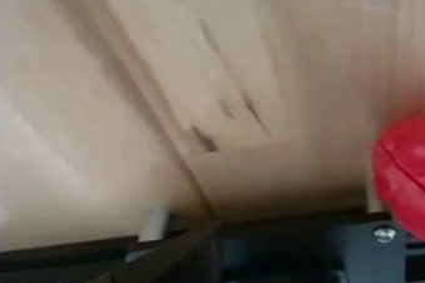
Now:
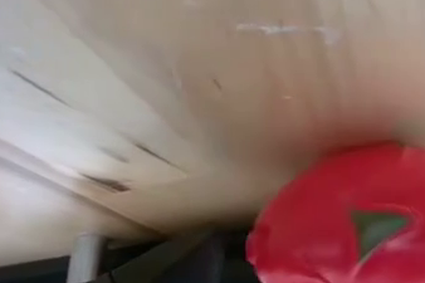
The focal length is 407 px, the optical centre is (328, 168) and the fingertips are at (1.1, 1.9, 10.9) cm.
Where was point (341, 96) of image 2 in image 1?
[399, 68]
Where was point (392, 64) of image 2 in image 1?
out of view
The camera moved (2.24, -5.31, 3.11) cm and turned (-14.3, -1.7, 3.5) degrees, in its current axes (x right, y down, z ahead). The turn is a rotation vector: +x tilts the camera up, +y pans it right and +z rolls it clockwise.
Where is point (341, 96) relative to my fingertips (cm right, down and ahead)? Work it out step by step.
Same point in image 1: (399, 68)
Lens distortion: small
With the camera's turn undone = (399, 68) rotated by (14.3, 1.7, -3.5) degrees = (409, -56)
Shift in y = -56 − 96 = -152 px
Pixels from centre = -56 − 168 = -224 px
Depth = (focal length × move down − pixels from centre × move ahead) / shift = (407 × (-5.31) − (-224) × 3.11) / (-152) = (-2161.17 − (-696.64)) / (-152) = -1464.53 / (-152) = 9.6 cm
Right of the camera = (x − centre x) × depth / focal length = (341 − 328) × 9.6 / 407 = 0.3 cm
Down from the camera = (y − centre y) × depth / focal length = (96 − 168) × 9.6 / 407 = -1.7 cm
From the fingertips = (right, down, depth) − fingertips = (0.3, -1.7, 9.6) − (1.1, 1.9, 10.9) = (-0.8, -3.6, -1.3) cm
Is that point where the fingertips would close? no
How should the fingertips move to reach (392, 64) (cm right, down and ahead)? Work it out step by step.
Same point in image 1: out of view, so can't triangulate
Depth by eye ≈ 8.9 cm
Right of the camera = (x − centre x) × depth / focal length = (392 − 328) × 8.9 / 407 = 1.4 cm
Down from the camera = (y − centre y) × depth / focal length = (64 − 168) × 8.9 / 407 = -2.3 cm
From the fingertips = (right, down, depth) − fingertips = (1.4, -2.3, 8.9) − (1.1, 1.9, 10.9) = (0.3, -4.2, -2.0) cm
Is that point where the fingertips would close? no
